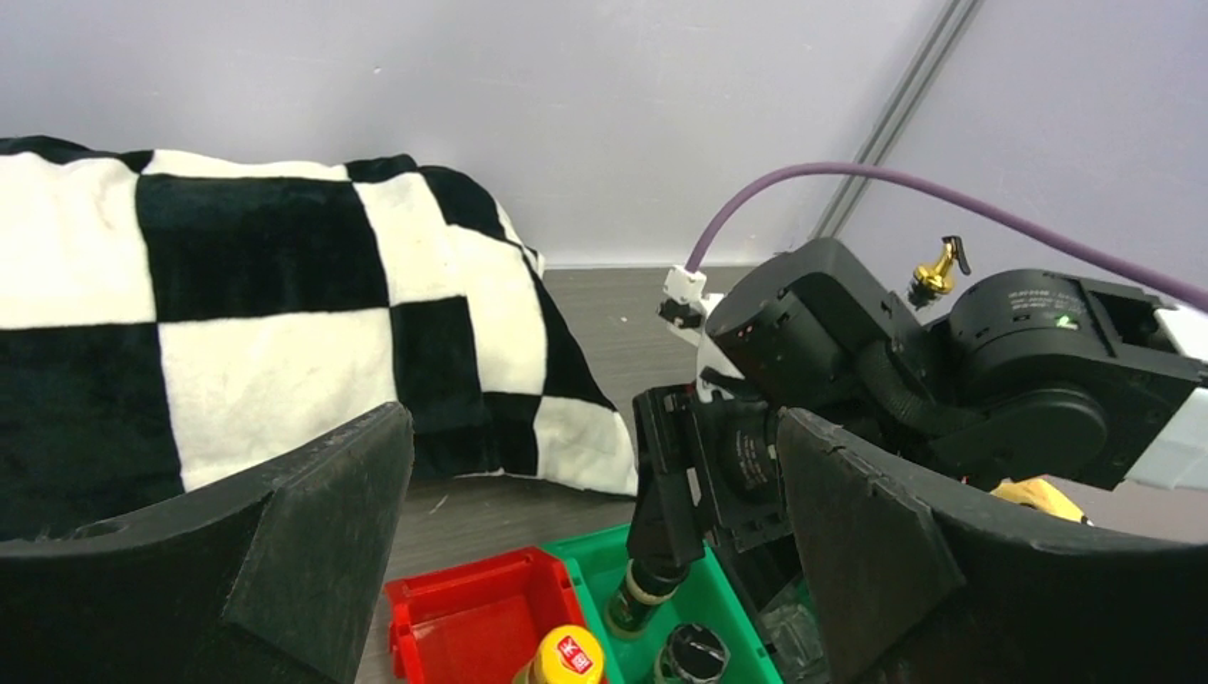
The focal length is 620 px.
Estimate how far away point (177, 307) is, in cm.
39.6
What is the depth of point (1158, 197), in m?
0.63
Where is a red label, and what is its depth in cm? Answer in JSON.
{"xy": [571, 659], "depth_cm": 29.3}
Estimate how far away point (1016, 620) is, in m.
0.07
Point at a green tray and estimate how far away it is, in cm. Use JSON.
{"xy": [593, 555], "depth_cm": 51.1}
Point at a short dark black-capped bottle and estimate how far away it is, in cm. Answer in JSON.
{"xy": [651, 580], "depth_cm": 44.0}
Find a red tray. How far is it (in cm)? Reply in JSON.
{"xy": [480, 609], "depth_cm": 48.7}
